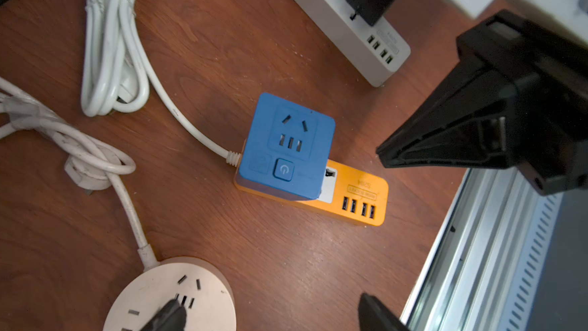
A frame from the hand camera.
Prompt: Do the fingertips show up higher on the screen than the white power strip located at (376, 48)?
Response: No

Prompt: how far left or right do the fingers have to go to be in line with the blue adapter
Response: Right: 0.3 inches

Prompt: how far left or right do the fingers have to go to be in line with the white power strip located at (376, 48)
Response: Right: 4.7 inches

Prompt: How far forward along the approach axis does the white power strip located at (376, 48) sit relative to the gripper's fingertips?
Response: Roughly 9.4 inches

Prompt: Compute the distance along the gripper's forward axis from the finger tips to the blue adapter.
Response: Roughly 3.4 inches

